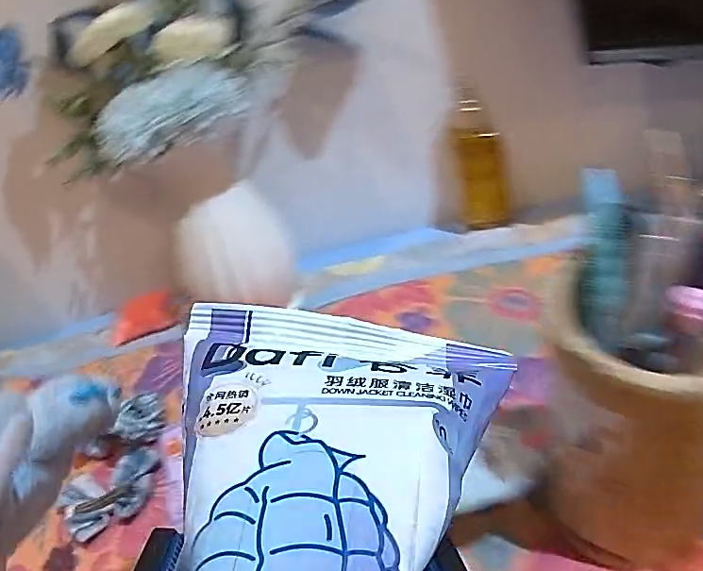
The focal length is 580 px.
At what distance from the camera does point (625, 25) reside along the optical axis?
1.185ft

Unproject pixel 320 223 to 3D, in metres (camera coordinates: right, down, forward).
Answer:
(-0.029, -0.060, 0.559)

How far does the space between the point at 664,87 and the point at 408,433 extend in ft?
1.697

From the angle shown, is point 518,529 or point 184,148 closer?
point 518,529

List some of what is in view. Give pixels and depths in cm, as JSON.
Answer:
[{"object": "round wicker basket", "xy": [645, 457], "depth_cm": 18.8}]

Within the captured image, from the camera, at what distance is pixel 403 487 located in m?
0.102

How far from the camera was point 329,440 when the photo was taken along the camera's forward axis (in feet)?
0.359

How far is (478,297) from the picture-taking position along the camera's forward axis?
424 mm

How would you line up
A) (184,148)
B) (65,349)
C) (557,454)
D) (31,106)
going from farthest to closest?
1. (65,349)
2. (31,106)
3. (184,148)
4. (557,454)

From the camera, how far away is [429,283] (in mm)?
459

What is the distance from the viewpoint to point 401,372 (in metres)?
0.126

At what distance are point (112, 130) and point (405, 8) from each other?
0.257m

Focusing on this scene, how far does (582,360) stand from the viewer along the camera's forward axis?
193 millimetres

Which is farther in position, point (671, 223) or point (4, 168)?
point (4, 168)

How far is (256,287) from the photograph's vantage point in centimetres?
44.2

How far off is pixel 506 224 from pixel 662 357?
349mm

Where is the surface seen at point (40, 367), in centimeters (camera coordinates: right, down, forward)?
(-31.3, 7.4, 52.4)

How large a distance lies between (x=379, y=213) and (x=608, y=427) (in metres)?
0.386
